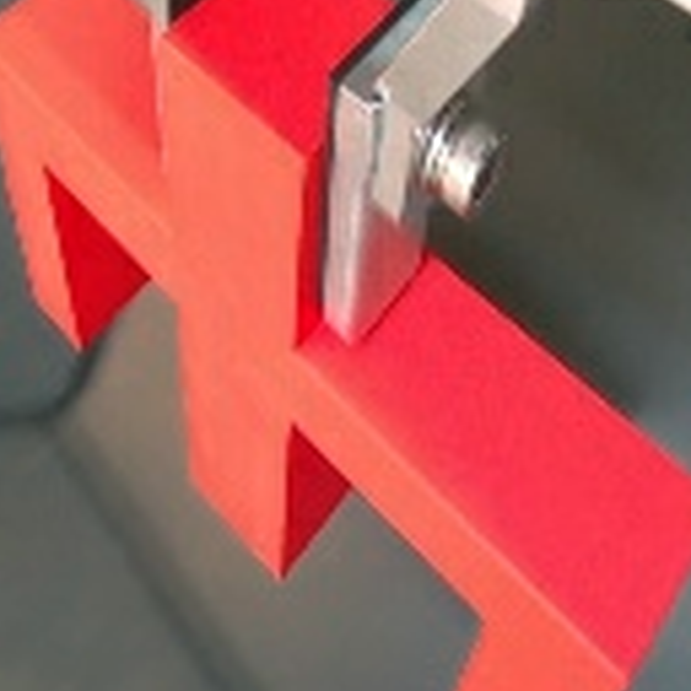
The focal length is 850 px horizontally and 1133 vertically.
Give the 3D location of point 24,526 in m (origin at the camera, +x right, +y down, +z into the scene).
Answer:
(-0.209, 0.088, 0.524)

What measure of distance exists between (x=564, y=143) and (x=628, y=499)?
302 mm

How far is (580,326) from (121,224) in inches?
11.55

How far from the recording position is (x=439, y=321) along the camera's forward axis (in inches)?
5.77

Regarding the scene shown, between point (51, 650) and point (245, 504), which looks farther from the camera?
point (51, 650)

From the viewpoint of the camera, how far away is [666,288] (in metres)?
0.40

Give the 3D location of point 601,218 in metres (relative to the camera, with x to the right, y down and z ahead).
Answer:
(0.118, -0.044, 0.411)

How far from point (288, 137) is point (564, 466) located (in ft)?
0.19

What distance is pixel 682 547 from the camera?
0.13 metres

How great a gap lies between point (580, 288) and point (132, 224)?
29.4cm

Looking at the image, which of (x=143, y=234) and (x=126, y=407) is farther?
(x=126, y=407)

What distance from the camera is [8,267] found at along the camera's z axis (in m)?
0.51

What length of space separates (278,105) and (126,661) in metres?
0.43

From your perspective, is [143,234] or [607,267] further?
[607,267]

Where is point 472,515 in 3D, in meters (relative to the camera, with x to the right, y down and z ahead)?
(0.019, 0.020, 0.131)

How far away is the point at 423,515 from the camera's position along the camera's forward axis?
137mm

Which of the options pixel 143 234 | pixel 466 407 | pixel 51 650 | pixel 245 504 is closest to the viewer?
pixel 466 407

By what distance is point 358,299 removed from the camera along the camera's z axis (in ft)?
0.44

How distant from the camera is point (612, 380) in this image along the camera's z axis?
409 mm

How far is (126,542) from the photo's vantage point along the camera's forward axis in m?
0.53

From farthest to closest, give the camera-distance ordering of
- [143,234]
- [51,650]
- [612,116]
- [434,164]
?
[51,650] > [612,116] > [143,234] > [434,164]

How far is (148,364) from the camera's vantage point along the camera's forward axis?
1.712ft
